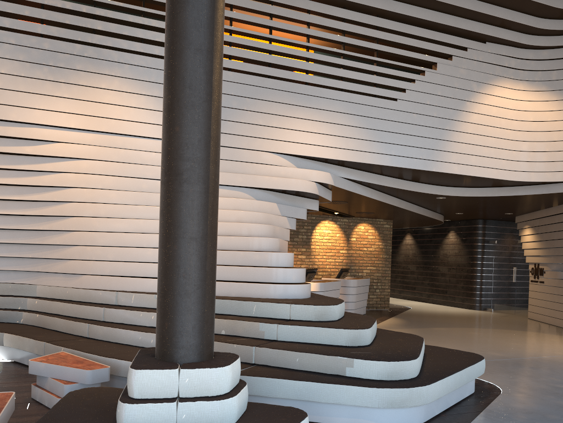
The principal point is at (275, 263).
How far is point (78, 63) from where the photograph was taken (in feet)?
19.6

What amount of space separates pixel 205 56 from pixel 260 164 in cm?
393

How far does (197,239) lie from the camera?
300 centimetres

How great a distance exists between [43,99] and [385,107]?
16.1 feet

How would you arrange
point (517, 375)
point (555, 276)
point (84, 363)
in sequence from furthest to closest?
point (555, 276) > point (517, 375) > point (84, 363)

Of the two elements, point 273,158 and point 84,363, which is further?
point 273,158

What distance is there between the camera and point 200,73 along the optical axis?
9.77ft

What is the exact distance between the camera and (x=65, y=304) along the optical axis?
6.02 metres

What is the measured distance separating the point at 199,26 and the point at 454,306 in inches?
545

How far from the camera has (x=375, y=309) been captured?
13.6m

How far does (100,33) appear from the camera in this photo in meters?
6.18

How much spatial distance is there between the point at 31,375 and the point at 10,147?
2.72m

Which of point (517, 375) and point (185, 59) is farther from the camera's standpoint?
point (517, 375)

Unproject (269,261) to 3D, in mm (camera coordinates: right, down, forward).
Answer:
(-79, -32, 5690)

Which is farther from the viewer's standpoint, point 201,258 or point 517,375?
point 517,375

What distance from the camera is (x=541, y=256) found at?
39.0ft

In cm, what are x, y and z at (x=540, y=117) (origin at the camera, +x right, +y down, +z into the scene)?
(473, -262, 867)

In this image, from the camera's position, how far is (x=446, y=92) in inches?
318

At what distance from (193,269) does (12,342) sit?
3.86 m

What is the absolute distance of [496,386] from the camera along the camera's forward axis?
5.52m

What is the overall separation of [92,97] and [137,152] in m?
0.83

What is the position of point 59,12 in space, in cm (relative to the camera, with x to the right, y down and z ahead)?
(-269, -313, 604)

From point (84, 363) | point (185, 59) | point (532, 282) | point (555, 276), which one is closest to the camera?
point (185, 59)
